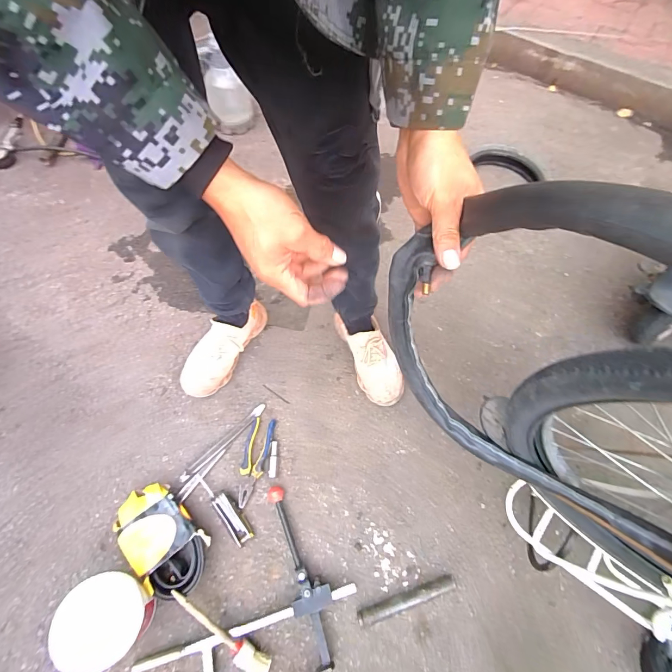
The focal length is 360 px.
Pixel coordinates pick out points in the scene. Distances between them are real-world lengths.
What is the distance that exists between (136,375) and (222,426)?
260 mm

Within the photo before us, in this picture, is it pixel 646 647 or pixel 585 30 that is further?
pixel 585 30

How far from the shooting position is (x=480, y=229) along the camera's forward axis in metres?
0.322

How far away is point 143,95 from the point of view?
0.262m

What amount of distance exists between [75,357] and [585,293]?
4.737 feet

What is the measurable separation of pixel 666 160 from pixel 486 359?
124.3 cm

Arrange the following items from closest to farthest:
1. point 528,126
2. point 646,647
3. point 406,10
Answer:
1. point 406,10
2. point 646,647
3. point 528,126

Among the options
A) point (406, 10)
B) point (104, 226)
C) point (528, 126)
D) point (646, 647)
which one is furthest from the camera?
point (528, 126)

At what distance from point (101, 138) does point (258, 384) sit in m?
0.686

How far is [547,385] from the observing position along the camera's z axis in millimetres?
362

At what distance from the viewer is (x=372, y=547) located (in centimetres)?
74.5

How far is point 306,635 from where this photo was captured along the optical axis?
667 millimetres

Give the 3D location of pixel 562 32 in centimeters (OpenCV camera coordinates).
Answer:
(98.9, -132.7, 157.7)

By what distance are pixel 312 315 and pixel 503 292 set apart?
1.885ft

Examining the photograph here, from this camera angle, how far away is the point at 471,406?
90.7 cm

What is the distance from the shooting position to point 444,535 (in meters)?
0.762

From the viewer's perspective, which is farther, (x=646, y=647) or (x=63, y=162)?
(x=63, y=162)

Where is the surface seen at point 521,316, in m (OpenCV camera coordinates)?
(0.534, -0.057, 1.041)

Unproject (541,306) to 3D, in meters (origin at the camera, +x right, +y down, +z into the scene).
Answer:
(0.599, -0.086, 1.053)

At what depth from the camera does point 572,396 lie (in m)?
0.341

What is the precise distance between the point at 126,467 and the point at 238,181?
737mm

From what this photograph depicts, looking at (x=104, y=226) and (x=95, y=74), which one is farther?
(x=104, y=226)

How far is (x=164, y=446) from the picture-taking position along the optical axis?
816 millimetres
